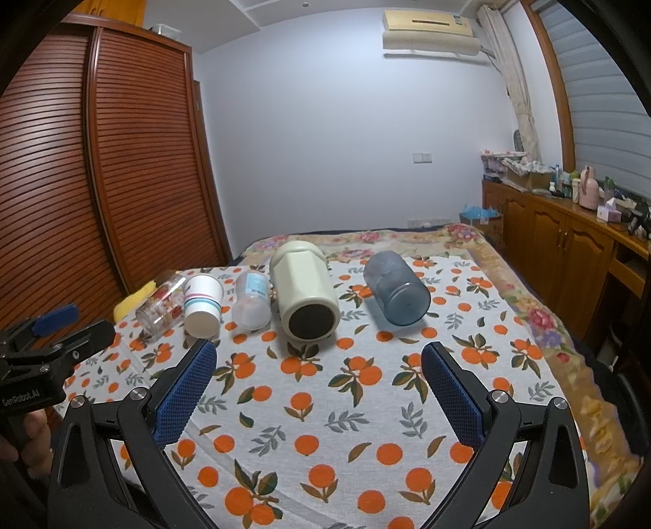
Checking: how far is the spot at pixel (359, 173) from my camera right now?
About 80.1 in

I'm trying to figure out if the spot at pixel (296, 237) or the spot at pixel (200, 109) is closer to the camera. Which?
The spot at pixel (296, 237)

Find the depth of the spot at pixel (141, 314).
About 12.2 in

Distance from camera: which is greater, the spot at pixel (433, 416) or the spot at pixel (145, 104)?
The spot at pixel (145, 104)

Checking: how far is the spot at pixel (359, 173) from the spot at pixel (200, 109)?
About 65.5 in

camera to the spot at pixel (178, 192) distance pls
About 41.6 in

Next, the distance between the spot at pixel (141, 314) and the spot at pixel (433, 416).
About 15.8 in

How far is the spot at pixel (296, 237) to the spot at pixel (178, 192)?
About 28.8 in

